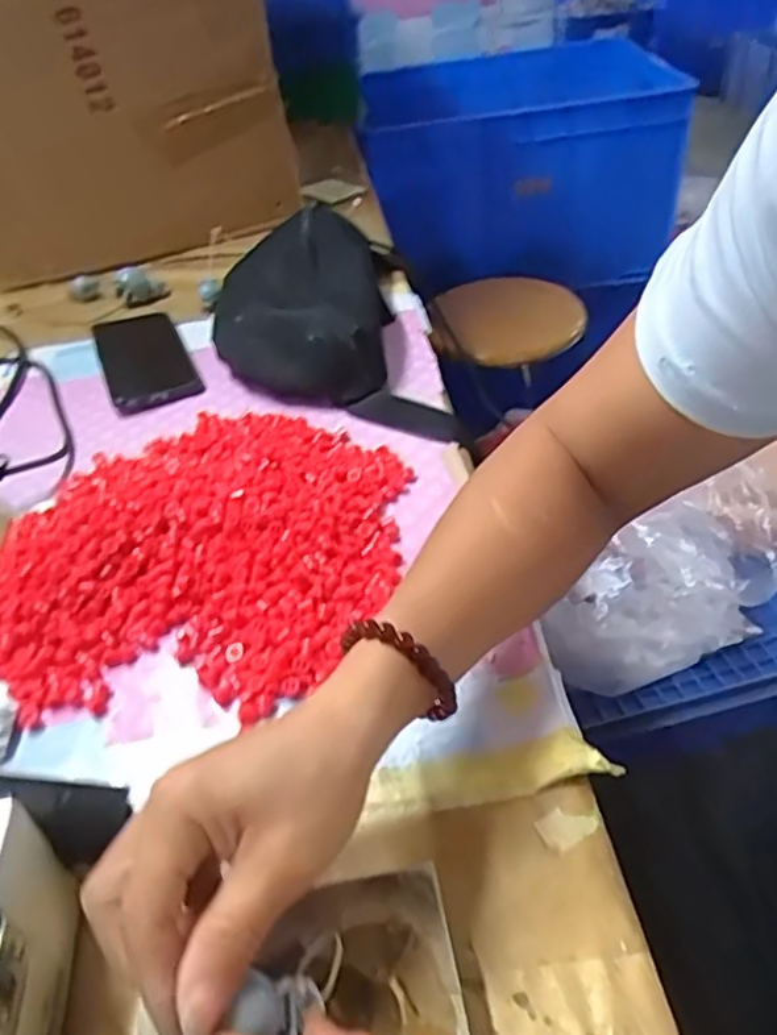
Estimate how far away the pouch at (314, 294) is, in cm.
64.2
